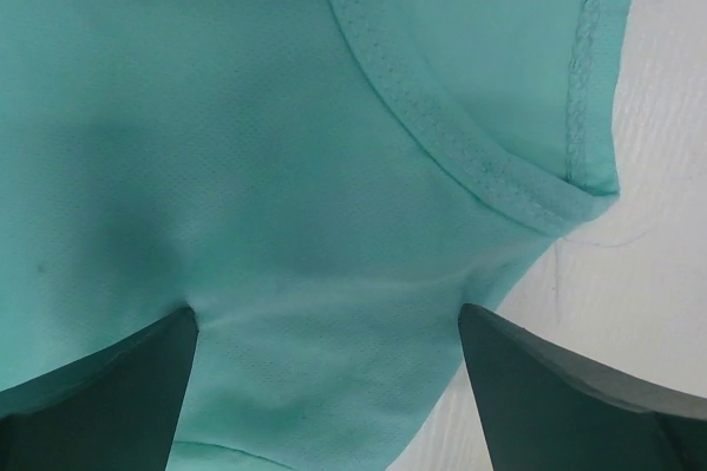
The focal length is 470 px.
> Report the distance the teal t-shirt at <331, 158> lies ahead of the fingertips along the gripper's heading.
About 0.7 inches
